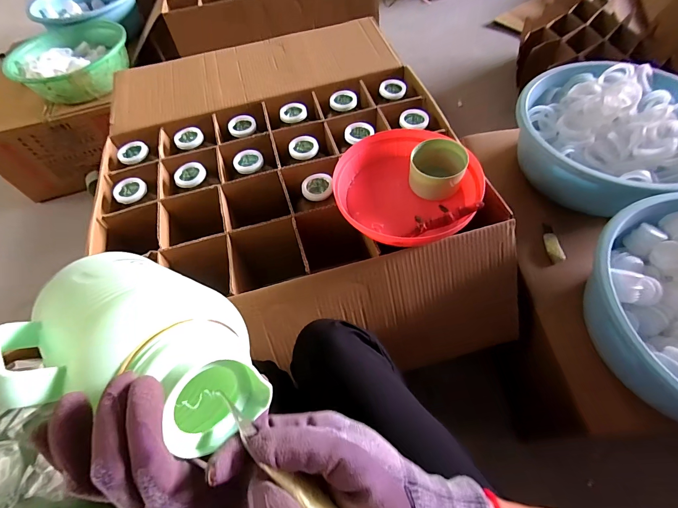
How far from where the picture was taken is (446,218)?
1.535 feet

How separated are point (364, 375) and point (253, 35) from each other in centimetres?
115.0

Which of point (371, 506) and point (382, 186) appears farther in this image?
point (382, 186)

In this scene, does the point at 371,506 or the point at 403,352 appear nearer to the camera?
the point at 371,506

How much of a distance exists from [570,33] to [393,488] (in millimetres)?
1810

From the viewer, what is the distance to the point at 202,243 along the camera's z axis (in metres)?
0.56

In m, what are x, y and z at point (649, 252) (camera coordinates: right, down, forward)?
(0.521, -0.003, 0.556)

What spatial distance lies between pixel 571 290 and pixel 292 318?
49.5 cm

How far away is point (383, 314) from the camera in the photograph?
0.54 metres

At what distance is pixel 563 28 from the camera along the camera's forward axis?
4.596 ft

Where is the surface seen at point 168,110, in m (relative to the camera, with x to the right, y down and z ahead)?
(-0.388, -0.327, 0.753)

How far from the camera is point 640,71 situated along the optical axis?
2.266 ft

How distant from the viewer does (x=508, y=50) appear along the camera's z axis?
5.337 ft

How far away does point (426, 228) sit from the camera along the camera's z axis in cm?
46.9

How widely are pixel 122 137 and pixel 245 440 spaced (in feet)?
2.51

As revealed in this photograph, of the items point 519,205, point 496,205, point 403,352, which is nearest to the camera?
point 496,205

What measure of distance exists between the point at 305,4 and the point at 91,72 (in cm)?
69.2

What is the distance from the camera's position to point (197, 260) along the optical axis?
22.32 inches

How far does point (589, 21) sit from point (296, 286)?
1.66 meters

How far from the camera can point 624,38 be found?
4.430 ft

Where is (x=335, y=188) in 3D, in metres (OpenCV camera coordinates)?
(-0.005, -0.108, 0.542)

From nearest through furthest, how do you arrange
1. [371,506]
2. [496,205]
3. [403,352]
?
[371,506], [496,205], [403,352]
